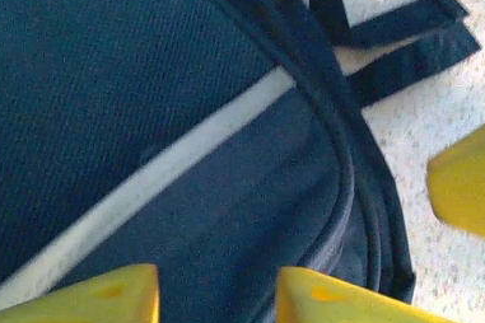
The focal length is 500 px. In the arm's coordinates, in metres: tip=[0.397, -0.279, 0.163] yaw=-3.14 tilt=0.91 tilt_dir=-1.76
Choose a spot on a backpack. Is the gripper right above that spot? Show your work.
Backpack: at (73, 75)
Spot straight below the gripper: (175, 305)
Gap right in the picture ≈ -0.036 m
Gap up in the picture ≈ 0.069 m
Picture right, in the arm's axes = (cos(yaw), sin(yaw)) = (cos(-3.14), sin(-3.14)) = (-1.000, -0.002)
Picture up, in the arm's axes = (-sin(yaw), cos(yaw)) = (0.002, -1.000)
Move = gap right · picture right + gap up · picture up = -0.036 · (-1.000, -0.002) + 0.069 · (0.002, -1.000) = (0.036, -0.069) m
Target = tip + move = (0.397, -0.279) + (0.036, -0.069) = (0.433, -0.348) m
Distance to move = √(0.036² + (-0.069)²) = 0.078 m
Lined up (within 0.02 m)? 0.078 ≥ 0.02, so no
